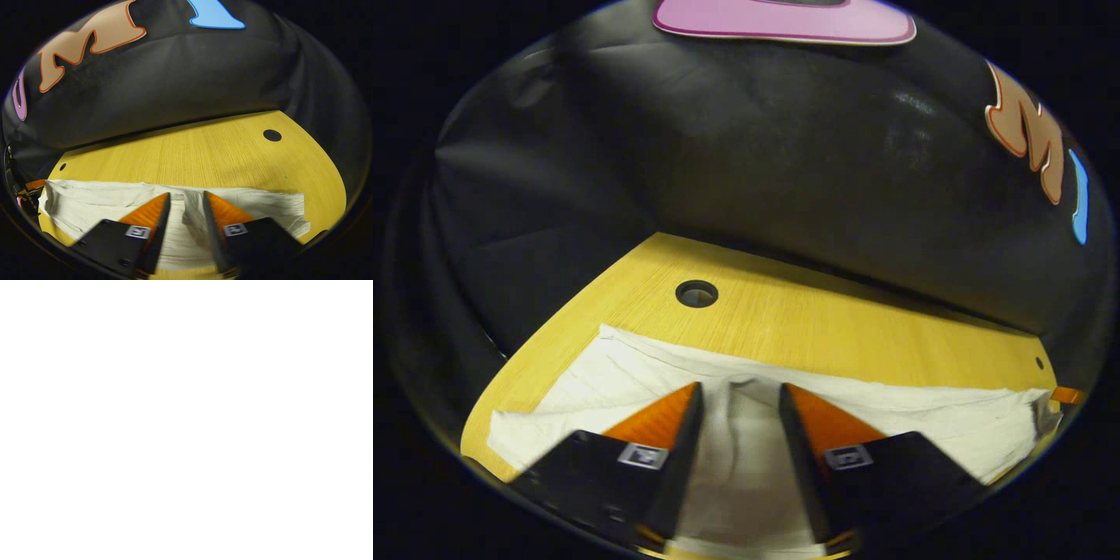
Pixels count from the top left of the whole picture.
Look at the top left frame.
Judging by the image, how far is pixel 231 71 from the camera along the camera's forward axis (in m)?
0.28

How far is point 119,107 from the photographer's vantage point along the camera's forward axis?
0.31 meters

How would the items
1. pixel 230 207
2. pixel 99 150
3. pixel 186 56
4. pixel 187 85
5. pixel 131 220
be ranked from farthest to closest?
pixel 99 150
pixel 187 85
pixel 186 56
pixel 230 207
pixel 131 220

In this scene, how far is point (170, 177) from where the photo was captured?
26.8 centimetres

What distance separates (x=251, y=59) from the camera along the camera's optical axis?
0.25 meters

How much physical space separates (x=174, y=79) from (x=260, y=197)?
34.8 centimetres

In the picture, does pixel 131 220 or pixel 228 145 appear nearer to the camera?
pixel 131 220

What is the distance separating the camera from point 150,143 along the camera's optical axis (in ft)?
1.26

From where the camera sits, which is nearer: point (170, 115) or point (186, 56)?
point (186, 56)

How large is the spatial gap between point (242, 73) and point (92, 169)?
0.58 meters

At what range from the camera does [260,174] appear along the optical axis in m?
0.22

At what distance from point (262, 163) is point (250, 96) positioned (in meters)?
0.24

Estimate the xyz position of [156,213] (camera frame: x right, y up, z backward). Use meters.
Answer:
(-0.026, -0.071, -0.088)

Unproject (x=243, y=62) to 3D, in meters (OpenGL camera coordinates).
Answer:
(0.161, 0.246, -0.260)

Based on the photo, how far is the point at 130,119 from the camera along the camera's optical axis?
0.35 metres

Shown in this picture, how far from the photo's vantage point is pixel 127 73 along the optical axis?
0.831ft

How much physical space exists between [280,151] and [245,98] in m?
0.21
